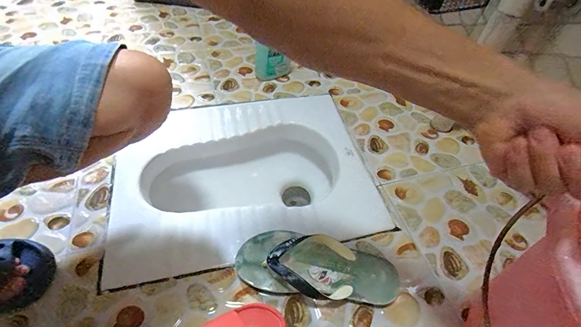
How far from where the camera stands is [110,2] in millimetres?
1088

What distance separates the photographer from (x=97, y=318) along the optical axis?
460 millimetres

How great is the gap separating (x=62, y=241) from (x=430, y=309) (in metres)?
0.638

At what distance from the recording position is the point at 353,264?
528 mm

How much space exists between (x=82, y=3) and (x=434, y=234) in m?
1.329

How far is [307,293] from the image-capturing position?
0.468 metres

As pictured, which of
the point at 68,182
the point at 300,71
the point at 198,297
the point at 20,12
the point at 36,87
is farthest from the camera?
the point at 20,12

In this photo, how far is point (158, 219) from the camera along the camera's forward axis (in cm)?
57.5

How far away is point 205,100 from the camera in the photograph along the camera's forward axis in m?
0.801

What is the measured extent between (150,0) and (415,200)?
1133 mm

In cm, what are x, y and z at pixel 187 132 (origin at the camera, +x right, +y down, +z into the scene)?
(-24.0, -7.2, 71.6)

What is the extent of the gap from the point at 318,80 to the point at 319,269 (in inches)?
22.10

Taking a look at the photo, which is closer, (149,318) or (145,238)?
(149,318)

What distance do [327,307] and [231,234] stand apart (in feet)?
0.676

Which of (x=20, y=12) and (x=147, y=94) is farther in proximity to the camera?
(x=20, y=12)

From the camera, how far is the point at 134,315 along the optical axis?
0.470 metres

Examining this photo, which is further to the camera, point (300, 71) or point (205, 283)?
point (300, 71)

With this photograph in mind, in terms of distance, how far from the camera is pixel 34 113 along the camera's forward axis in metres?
0.354

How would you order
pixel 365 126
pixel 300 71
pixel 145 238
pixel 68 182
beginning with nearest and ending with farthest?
pixel 145 238, pixel 68 182, pixel 365 126, pixel 300 71

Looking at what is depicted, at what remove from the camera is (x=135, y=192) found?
617 millimetres

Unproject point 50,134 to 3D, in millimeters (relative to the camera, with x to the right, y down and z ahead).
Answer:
(-282, -34, 362)

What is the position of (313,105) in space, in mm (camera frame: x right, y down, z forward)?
(61, -155, 821)

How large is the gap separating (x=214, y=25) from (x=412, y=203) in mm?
865
